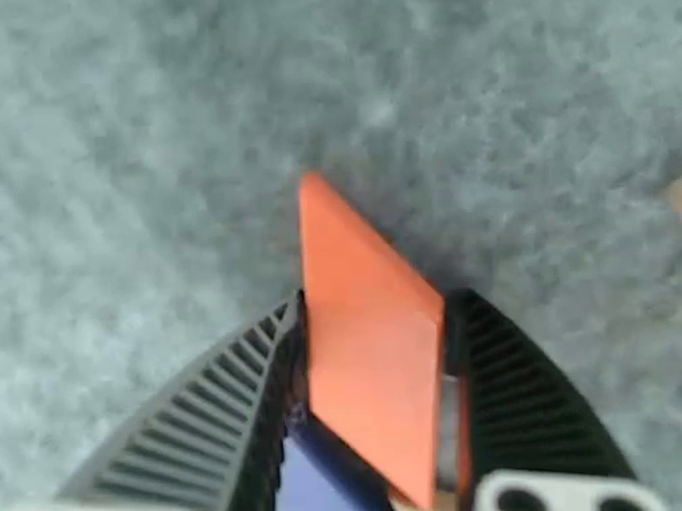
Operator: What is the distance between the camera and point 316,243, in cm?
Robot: 10.6 cm
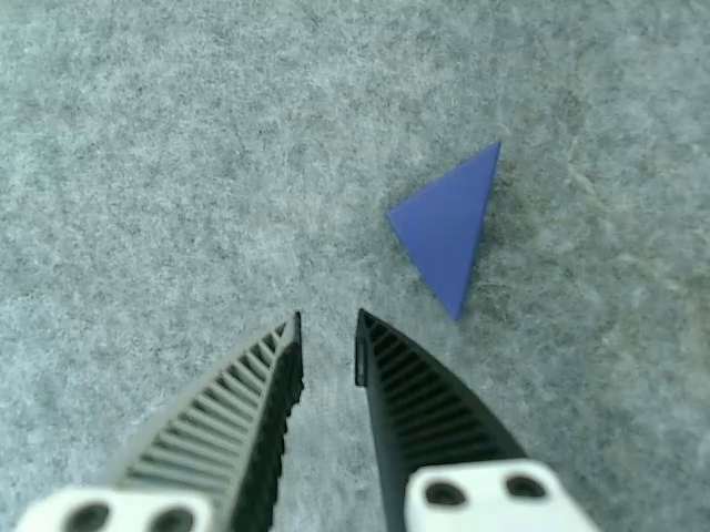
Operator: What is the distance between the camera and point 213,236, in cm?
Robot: 19.0 cm
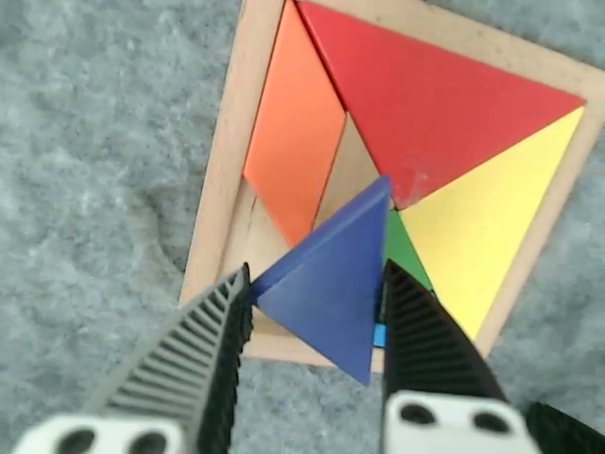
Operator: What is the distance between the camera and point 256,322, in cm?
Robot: 15.1 cm
